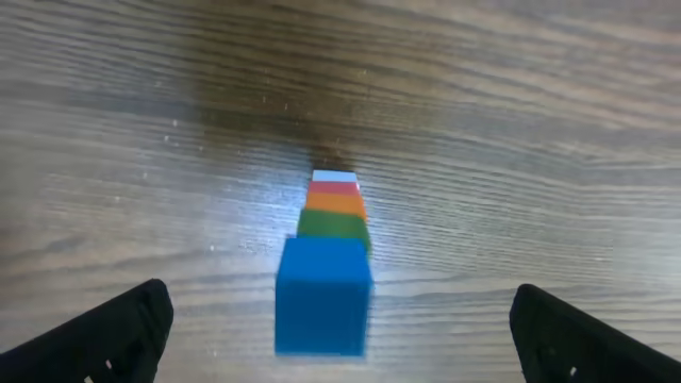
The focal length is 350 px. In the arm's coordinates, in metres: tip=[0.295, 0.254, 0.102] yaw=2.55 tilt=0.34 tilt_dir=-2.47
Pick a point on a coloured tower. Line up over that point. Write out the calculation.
Coloured tower: pixel (335, 211)
Going straight down, the gripper lands at: (341, 289)
Offset right in the image: about 0.000 m
Offset up in the image: about 0.009 m
Image right, in the arm's axes = (cos(yaw), sin(yaw)) = (cos(2.55), sin(2.55)) = (-0.830, 0.558)
Image up, in the arm's axes = (-sin(yaw), cos(yaw)) = (-0.558, -0.830)
Move = offset right * image right + offset up * image up = 0.000 * (-0.830, 0.558) + 0.009 * (-0.558, -0.830) = (-0.005, -0.007) m
Goal = tip + move = (0.295, 0.254) + (-0.005, -0.007) = (0.290, 0.247) m
Length of the move = sqrt((-0.005)^2 + (-0.007)^2) = 0.009 m
Lined up to begin with (within 0.02 m)? 0.009 < 0.02, so yes
